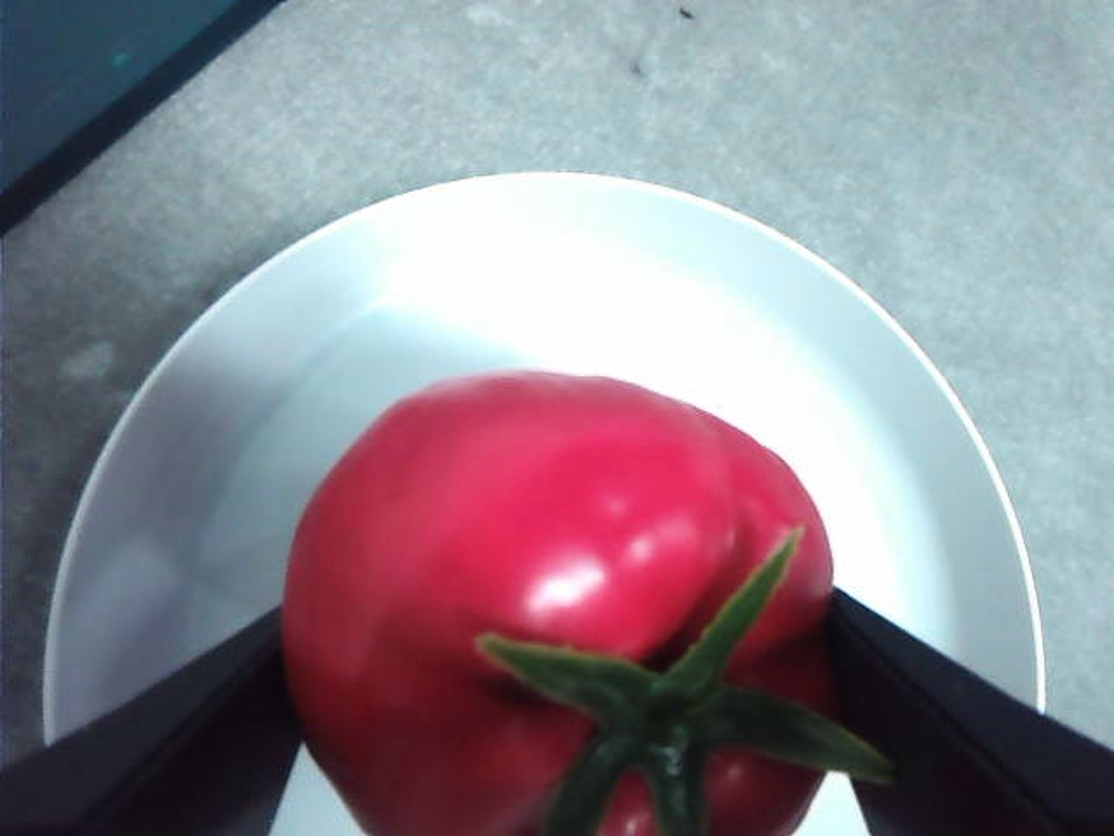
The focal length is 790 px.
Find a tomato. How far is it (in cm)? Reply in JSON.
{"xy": [582, 514], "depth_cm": 9.5}
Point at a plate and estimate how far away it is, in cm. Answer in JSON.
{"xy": [639, 283], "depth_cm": 18.7}
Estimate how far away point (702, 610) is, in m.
0.10
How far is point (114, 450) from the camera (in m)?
0.15
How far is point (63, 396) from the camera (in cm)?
16.6
